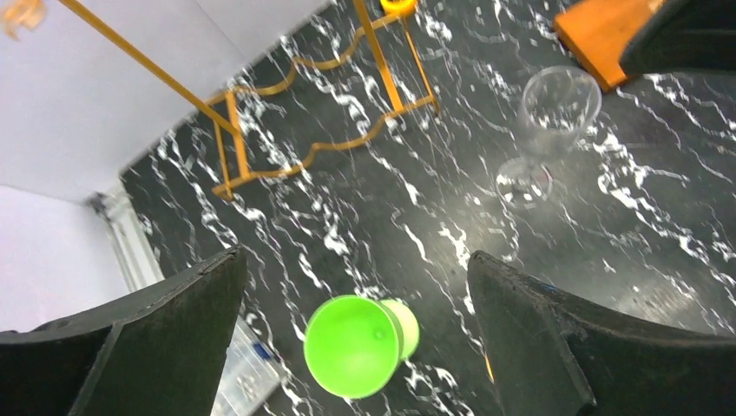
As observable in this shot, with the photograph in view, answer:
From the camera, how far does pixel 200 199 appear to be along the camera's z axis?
0.598m

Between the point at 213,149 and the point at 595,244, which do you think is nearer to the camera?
the point at 595,244

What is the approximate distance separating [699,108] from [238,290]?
55.5 centimetres

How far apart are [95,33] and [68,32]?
0.029 metres

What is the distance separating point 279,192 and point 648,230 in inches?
18.65

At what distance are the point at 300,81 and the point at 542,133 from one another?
423 millimetres

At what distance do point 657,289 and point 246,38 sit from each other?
2.144 ft

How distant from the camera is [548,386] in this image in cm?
8.6

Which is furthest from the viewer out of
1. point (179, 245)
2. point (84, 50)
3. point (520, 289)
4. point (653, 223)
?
point (179, 245)

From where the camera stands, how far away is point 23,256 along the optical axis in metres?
0.520

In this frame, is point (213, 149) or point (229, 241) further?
point (213, 149)

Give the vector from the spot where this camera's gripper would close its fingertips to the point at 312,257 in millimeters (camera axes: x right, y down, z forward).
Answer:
(-66, 47, 374)

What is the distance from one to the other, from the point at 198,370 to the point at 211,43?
1.910 ft

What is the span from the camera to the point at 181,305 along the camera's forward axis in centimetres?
9.7

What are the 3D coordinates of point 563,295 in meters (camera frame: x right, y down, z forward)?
(0.053, 0.022, 0.097)

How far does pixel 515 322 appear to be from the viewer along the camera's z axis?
0.104 metres

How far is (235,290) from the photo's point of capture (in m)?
0.138

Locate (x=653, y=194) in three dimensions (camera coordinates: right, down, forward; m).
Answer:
(0.338, -0.020, 0.429)

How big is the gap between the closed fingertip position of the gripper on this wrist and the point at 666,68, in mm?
171

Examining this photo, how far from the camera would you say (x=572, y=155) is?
462 millimetres

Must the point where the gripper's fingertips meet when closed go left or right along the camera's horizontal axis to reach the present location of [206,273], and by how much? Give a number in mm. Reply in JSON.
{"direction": "left", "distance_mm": 45}

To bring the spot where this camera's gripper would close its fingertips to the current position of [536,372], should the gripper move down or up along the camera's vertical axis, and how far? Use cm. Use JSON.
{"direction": "down", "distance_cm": 2.2}

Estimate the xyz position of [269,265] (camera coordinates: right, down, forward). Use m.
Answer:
(-0.131, 0.078, 0.539)

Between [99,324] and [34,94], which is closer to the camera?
[99,324]

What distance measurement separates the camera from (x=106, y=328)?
7.1 cm

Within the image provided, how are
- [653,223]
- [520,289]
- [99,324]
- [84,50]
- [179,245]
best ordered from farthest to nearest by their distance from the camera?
[179,245]
[84,50]
[653,223]
[520,289]
[99,324]

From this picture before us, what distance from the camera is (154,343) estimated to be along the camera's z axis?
0.084 meters
